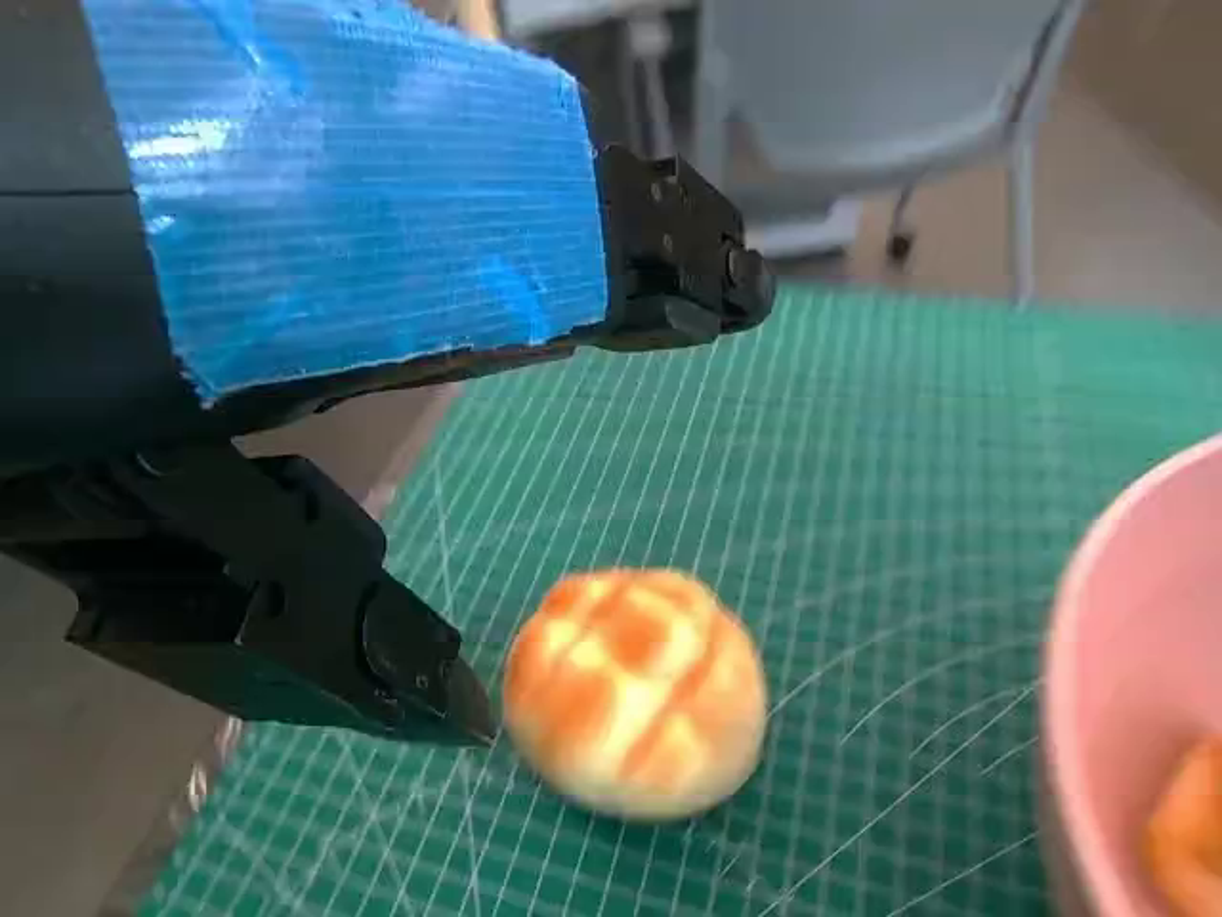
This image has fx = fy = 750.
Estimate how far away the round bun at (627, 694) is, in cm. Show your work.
True size ≈ 7.5 cm
Endpoints: (503, 694), (766, 694)
Size in the image = 766 - 503 = 263 px
Distance = focal length × true size / size in the image = 750 × 7.5 / 263 = 21.4 cm
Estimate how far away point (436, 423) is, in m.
0.35
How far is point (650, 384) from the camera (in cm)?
34.7
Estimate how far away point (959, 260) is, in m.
1.39
